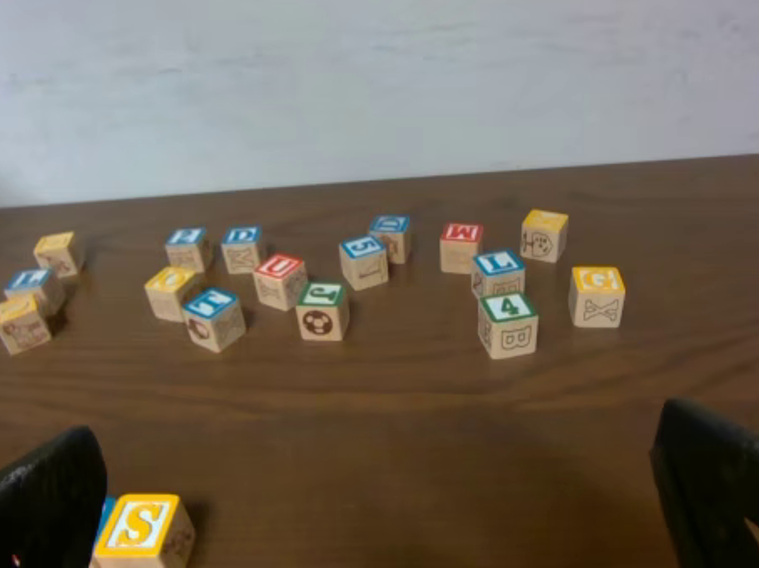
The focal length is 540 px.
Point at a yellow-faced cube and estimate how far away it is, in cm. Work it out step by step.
Pixel: (545, 224)
Opposite edges: (539, 259), (547, 212)
Size in the image = √((547 − 539)² + (259 − 212)²) = 48 px
True size ≈ 3.8 cm
Depth = focal length × true size / size in the image = 540 × 3.8 / 48 = 42.8 cm
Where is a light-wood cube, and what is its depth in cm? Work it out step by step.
Pixel: (597, 289)
Opposite edges: (596, 268), (596, 326)
Size in the image = 326 − 268 = 58 px
True size ≈ 4.0 cm
Depth = focal length × true size / size in the image = 540 × 4.0 / 58 = 37.2 cm
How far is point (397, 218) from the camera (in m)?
0.470
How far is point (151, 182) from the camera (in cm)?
64.4
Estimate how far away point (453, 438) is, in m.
0.303
